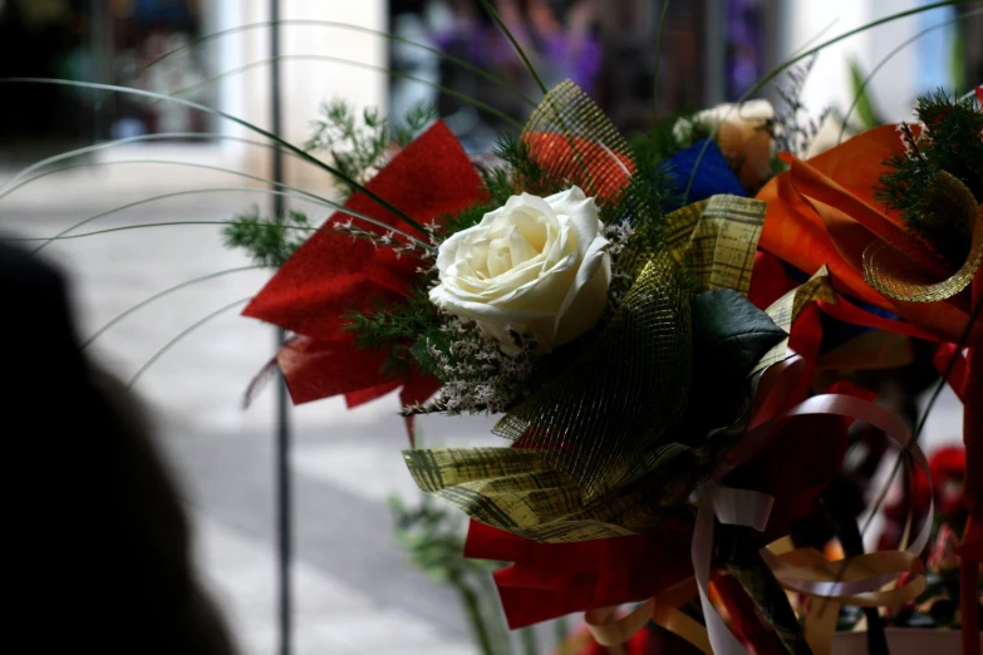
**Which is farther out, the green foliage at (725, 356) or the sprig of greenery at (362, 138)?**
the sprig of greenery

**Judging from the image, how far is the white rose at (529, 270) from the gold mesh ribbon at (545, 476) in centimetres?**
9.3 centimetres

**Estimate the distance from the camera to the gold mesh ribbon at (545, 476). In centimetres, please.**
71.1 centimetres

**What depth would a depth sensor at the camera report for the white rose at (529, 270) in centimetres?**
67.2 centimetres

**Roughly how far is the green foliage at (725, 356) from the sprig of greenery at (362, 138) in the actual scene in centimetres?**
23.6 centimetres

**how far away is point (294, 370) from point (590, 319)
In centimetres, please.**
17.3 centimetres

